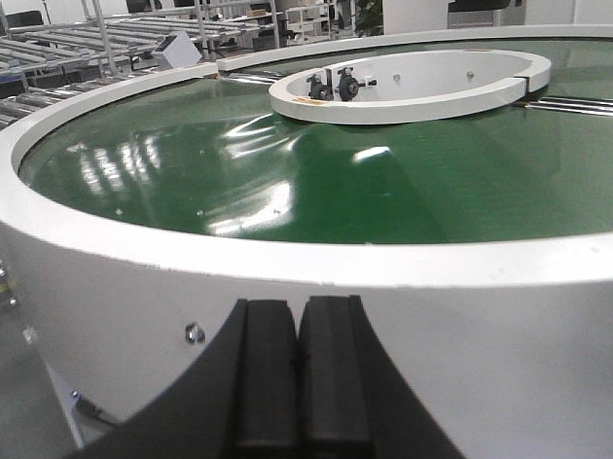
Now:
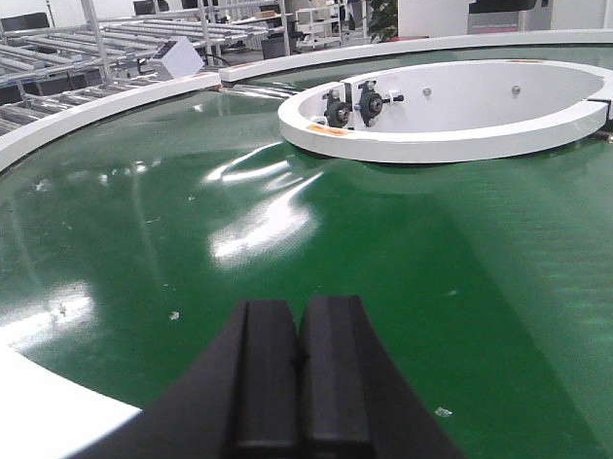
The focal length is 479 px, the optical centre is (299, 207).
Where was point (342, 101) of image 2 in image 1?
[324, 84]
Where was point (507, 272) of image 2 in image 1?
[425, 183]
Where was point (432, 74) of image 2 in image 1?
[401, 62]
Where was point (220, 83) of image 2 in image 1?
[217, 72]
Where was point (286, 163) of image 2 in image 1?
[274, 128]
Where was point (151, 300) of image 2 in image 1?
[180, 207]
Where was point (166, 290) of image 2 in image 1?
[190, 201]
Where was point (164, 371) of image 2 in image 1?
hidden
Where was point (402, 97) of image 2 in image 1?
[375, 82]
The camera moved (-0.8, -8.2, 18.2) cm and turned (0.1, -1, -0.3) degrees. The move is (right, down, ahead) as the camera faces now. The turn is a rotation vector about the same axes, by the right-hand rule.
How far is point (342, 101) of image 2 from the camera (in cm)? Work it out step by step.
Same point in image 1: (324, 84)
Lens distortion: small
Without the rotation = (324, 84) rotated by (-0.1, 1, 0.3) degrees = (333, 85)
Parallax in y = 85 - 101 = -16 px
Pixels from centre = 85 - 207 = -122 px
Depth = (focal length * move down - pixels from centre * move ahead) / parallax = (479 * (-8.2) - (-122) * 18.2) / (-16) = (-3927.8 - (-2220.4)) / (-16) = -1707.4 / (-16) = 106.7 cm
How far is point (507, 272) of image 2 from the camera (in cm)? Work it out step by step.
Same point in image 1: (425, 183)
Lens distortion: small
Without the rotation = (425, 183) rotated by (-0.1, 1, 0.3) degrees = (434, 184)
Parallax in y = 184 - 272 = -88 px
Pixels from centre = 184 - 207 = -23 px
Depth = (focal length * move down - pixels from centre * move ahead) / parallax = (479 * (-8.2) - (-23) * 18.2) / (-88) = (-3927.8 - (-418.6)) / (-88) = -3509.2 / (-88) = 39.9 cm
